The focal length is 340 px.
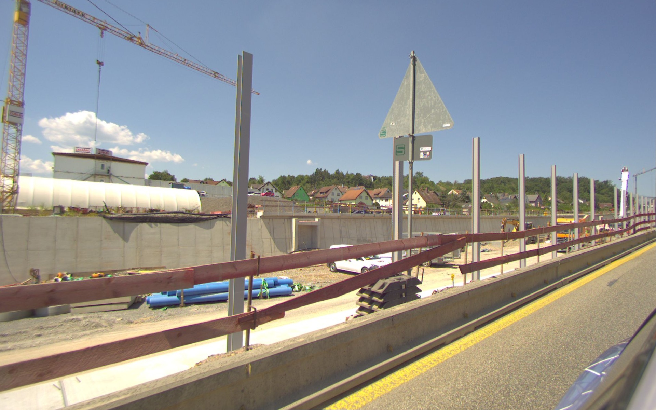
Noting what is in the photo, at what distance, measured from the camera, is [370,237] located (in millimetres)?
40565

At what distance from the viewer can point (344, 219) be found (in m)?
38.2

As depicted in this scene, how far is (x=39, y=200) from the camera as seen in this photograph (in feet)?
147

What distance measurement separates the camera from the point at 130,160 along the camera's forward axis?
6793 cm

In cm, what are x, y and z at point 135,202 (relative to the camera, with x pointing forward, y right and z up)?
(5193, -2886, -27)

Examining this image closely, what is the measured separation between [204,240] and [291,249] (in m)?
8.49

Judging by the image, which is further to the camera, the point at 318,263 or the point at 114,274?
the point at 318,263

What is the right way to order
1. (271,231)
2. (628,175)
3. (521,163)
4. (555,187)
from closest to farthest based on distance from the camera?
(521,163) < (555,187) < (271,231) < (628,175)

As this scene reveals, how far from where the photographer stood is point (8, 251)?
1976 cm

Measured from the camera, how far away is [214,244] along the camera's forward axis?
27.8 meters

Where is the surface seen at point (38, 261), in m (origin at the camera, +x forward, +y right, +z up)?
(20.51, -17.26, -3.54)

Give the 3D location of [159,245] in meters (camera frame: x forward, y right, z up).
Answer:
(25.13, -12.17, -3.14)

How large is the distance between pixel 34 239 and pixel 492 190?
2548cm

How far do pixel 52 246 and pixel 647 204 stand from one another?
65.6 meters

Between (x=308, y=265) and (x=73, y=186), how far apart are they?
38553mm

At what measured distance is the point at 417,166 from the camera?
4.58 meters

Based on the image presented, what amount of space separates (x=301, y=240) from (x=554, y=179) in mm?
22033

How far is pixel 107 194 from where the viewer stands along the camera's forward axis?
50073mm

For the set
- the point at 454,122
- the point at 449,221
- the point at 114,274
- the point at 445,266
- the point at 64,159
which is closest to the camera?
the point at 454,122

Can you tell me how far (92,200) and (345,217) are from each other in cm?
3713

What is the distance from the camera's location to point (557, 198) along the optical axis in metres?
19.6

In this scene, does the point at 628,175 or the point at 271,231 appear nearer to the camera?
the point at 271,231

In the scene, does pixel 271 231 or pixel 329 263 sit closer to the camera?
pixel 329 263
